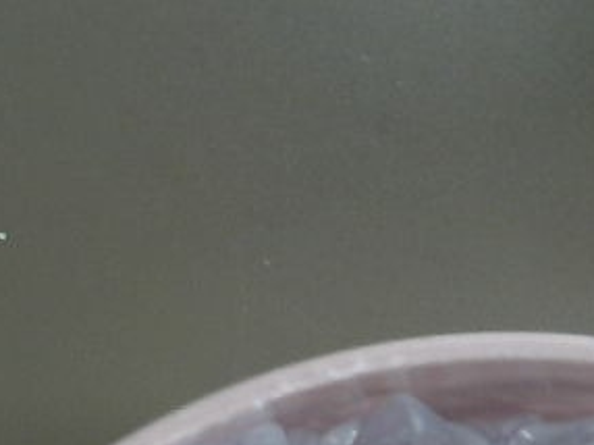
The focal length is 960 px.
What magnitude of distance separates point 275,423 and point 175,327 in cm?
8.5

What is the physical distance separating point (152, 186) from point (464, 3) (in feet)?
0.28

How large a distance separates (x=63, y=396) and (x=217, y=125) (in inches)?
2.83

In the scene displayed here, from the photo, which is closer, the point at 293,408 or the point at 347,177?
the point at 293,408

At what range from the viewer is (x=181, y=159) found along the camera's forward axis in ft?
0.74

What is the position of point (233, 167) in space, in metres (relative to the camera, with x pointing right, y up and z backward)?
(-0.015, 0.013, -0.226)

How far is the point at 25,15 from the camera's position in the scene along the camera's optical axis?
0.743 ft

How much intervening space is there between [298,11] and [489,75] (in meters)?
0.05

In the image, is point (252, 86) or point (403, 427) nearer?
point (403, 427)

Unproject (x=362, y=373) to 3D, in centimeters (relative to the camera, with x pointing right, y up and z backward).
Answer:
(0.9, -2.1, -13.1)

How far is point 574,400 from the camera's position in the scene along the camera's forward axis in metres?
0.14

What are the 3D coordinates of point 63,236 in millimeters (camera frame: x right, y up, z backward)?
(-54, -3, -221)

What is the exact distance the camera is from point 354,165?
0.747 ft

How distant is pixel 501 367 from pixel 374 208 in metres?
0.10

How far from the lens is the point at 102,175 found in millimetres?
223

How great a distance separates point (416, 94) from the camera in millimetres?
231

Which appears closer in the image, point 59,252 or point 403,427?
point 403,427

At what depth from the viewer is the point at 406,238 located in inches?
8.91

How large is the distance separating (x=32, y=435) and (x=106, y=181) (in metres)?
0.06

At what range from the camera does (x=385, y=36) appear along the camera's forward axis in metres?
0.23

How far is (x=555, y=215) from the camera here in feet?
0.75
